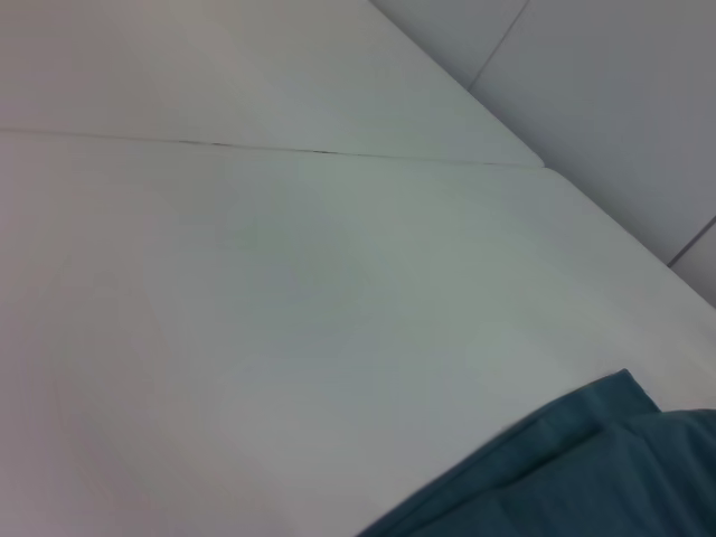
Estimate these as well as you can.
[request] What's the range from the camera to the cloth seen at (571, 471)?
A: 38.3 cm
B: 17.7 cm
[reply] A
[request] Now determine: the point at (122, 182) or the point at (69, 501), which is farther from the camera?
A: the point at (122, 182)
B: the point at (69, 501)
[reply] A
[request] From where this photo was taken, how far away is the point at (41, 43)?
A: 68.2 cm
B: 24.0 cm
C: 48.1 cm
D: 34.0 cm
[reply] C
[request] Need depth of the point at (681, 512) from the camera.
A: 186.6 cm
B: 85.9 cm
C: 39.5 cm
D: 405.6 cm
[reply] C
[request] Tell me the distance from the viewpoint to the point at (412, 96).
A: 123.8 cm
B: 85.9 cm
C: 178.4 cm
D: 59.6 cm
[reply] B
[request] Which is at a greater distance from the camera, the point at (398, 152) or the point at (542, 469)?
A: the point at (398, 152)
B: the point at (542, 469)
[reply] A
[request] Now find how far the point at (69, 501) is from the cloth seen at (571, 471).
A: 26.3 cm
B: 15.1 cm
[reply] A
